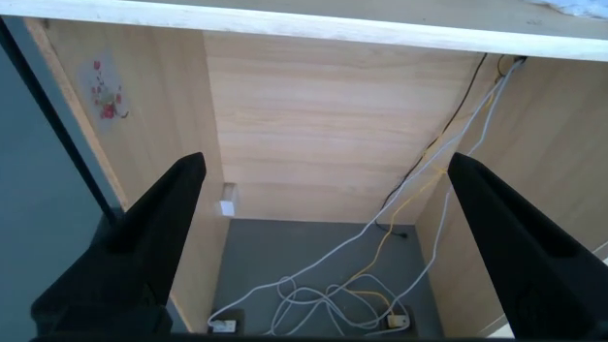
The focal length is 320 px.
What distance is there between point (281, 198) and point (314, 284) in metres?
0.32

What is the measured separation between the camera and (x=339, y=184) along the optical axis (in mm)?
1150

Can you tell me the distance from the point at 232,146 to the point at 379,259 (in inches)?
26.29

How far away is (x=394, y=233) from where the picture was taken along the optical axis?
1279mm

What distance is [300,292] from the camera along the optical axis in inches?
43.90

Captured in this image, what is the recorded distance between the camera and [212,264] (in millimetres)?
1028

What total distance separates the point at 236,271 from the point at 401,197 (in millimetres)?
645

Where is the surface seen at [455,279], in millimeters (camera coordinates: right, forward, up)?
(473, 1023, -342)

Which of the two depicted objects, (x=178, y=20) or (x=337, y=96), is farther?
(x=337, y=96)

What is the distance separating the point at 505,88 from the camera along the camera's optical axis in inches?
33.06

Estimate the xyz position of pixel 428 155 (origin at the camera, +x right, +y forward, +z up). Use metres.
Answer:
(0.394, 1.048, 0.045)

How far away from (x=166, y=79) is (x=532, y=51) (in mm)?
538

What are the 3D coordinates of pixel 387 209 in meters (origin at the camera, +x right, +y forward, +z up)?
(0.315, 1.241, -0.152)

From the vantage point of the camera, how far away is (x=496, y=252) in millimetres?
93

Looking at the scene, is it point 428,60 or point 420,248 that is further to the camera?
point 420,248

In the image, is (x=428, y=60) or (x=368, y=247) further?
(x=368, y=247)

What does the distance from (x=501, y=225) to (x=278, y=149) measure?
0.95 m

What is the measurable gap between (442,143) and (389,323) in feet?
1.98

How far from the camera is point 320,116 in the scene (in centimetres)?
94.3

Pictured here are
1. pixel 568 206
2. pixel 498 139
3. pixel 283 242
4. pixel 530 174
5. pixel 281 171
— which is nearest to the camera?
pixel 568 206

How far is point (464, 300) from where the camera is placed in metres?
0.98

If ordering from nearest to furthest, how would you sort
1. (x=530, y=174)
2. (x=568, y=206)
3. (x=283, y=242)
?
1. (x=568, y=206)
2. (x=530, y=174)
3. (x=283, y=242)

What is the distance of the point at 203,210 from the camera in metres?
0.88
